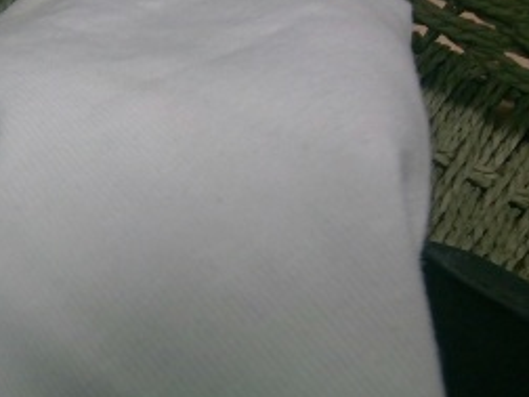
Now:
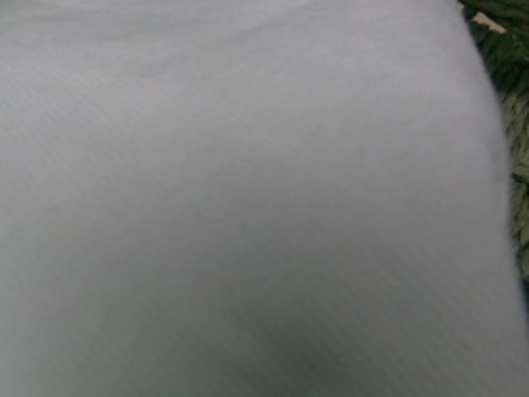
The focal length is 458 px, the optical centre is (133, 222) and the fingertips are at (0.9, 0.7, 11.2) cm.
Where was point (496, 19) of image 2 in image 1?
[455, 41]
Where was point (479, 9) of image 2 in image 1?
[441, 32]
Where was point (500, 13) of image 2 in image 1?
[458, 36]
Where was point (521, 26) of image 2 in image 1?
[476, 48]
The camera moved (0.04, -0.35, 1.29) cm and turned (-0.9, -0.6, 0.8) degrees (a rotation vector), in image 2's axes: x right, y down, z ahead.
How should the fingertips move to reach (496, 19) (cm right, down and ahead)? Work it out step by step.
Match in image 1: (455, 41)
Lens distortion: small
Without the rotation = (455, 41) rotated by (0.9, 0.6, -0.8) degrees = (462, 27)
Parallax in x = 462 - 496 = -34 px
Pixels from centre = 462 - 133 = 329 px
Depth = (focal length × move right - pixels from centre × move ahead) / parallax = (458 × 0.04 - 329 × 1.29) / (-34) = (18.32 - 424.41) / (-34) = -406.09 / (-34) = 11.9 cm
Right of the camera = (x - centre x) × depth / focal length = (496 - 133) × 11.9 / 458 = 9.4 cm
Down from the camera = (y - centre y) × depth / focal length = (19 - 222) × 11.9 / 458 = -5.3 cm
From the fingertips = (right, down, depth) - fingertips = (9.4, -5.3, 11.9) - (0.9, 0.7, 11.2) = (8.5, -6.0, 0.7) cm
Between the fingers? no
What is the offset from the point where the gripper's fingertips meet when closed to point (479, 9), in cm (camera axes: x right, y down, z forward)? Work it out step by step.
Match in image 1: (441, 32)
Lens distortion: small
Without the rotation = (441, 32) rotated by (0.9, 0.6, -0.8) degrees = (447, 18)
Parallax in x = 447 - 479 = -32 px
Pixels from centre = 447 - 133 = 314 px
Depth = (focal length × move right - pixels from centre × move ahead) / parallax = (458 × 0.04 - 314 × 1.29) / (-32) = (18.32 - 405.06) / (-32) = -386.74 / (-32) = 12.1 cm
Right of the camera = (x - centre x) × depth / focal length = (479 - 133) × 12.1 / 458 = 9.1 cm
Down from the camera = (y - centre y) × depth / focal length = (9 - 222) × 12.1 / 458 = -5.6 cm
From the fingertips = (right, down, depth) - fingertips = (9.1, -5.6, 12.1) - (0.9, 0.7, 11.2) = (8.2, -6.3, 0.9) cm
Between the fingers? no
